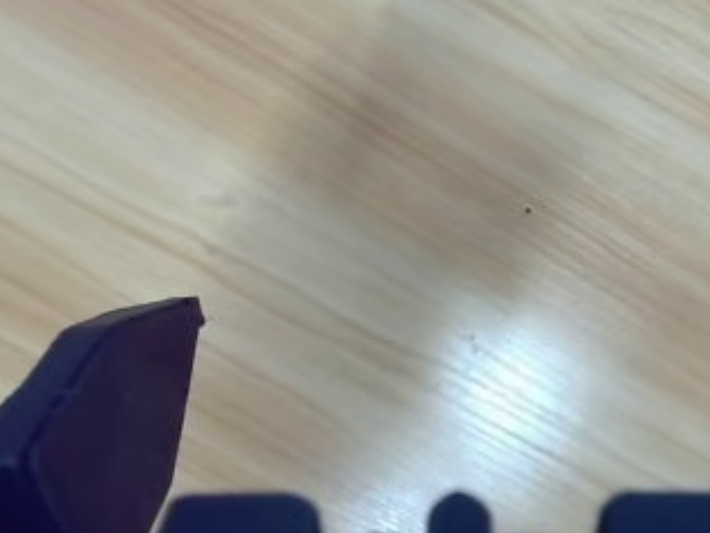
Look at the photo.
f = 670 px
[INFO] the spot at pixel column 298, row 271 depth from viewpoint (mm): 280
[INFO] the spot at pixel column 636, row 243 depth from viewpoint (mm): 266
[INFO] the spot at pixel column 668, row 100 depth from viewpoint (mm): 267
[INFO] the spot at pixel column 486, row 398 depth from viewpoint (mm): 271
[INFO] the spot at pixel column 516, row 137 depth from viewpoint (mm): 273
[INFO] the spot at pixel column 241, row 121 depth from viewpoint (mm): 285
